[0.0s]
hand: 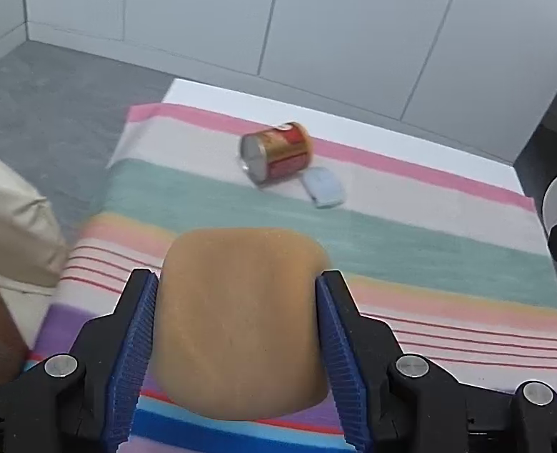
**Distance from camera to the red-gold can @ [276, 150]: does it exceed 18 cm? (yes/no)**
yes

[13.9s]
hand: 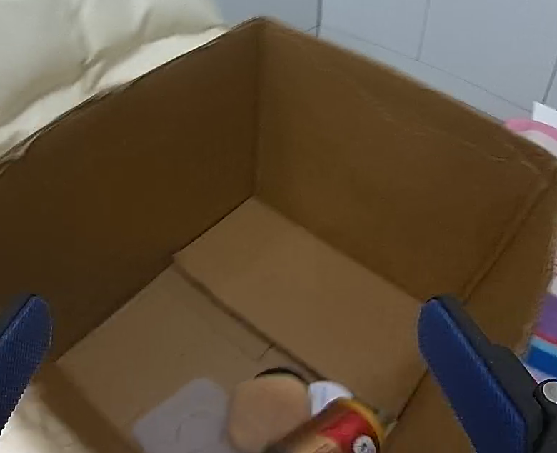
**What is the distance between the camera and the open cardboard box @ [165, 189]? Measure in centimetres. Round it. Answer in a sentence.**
The open cardboard box @ [165, 189] appears at a camera distance of 36 cm.

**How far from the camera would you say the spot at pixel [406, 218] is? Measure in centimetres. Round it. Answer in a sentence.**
The distance between the lens and the spot at pixel [406, 218] is 37 cm.

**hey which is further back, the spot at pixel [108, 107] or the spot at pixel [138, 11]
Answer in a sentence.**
From the camera's viewpoint, the farther of the spot at pixel [108, 107] and the spot at pixel [138, 11] is the spot at pixel [138, 11].

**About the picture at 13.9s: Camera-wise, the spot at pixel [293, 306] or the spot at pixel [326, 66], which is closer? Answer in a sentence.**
Of the spot at pixel [293, 306] and the spot at pixel [326, 66], nearest the camera position is the spot at pixel [326, 66].

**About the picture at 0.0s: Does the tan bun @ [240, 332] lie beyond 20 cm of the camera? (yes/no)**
no

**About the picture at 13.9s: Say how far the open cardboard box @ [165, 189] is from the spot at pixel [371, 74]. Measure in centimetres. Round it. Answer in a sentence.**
The estimated distance from the spot at pixel [371, 74] to the open cardboard box @ [165, 189] is 19 cm.

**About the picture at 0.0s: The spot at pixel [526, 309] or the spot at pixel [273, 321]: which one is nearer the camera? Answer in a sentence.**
In the depth comparison of the spot at pixel [526, 309] and the spot at pixel [273, 321], the closer one is the spot at pixel [273, 321].

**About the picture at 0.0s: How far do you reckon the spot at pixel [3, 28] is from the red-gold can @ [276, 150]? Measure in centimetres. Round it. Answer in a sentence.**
From the spot at pixel [3, 28] to the red-gold can @ [276, 150] it is 130 cm.

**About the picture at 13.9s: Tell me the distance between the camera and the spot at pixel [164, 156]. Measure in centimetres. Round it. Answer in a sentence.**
The image puts the spot at pixel [164, 156] at a depth of 33 cm.

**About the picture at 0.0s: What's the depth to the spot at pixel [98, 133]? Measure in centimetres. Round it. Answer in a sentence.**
The camera is separated from the spot at pixel [98, 133] by 111 cm.

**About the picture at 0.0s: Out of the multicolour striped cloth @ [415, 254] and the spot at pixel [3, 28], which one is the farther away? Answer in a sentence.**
When the multicolour striped cloth @ [415, 254] and the spot at pixel [3, 28] are compared by camera distance, the farther is the spot at pixel [3, 28].

